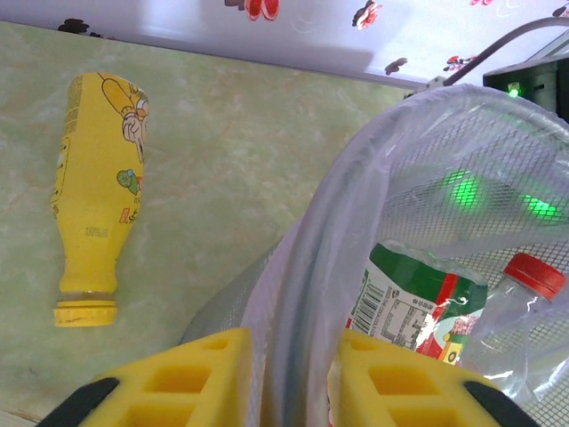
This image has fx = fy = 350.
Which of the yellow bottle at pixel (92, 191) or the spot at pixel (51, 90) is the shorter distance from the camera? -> The yellow bottle at pixel (92, 191).
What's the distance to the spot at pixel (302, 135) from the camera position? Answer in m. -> 0.480 meters.
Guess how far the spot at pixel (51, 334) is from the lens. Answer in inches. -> 10.9 inches.
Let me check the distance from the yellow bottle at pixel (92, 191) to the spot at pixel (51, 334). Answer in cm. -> 12.0 centimeters.
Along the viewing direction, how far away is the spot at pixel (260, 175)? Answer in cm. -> 42.4 centimeters.
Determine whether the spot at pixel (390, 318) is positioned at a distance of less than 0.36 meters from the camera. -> Yes.
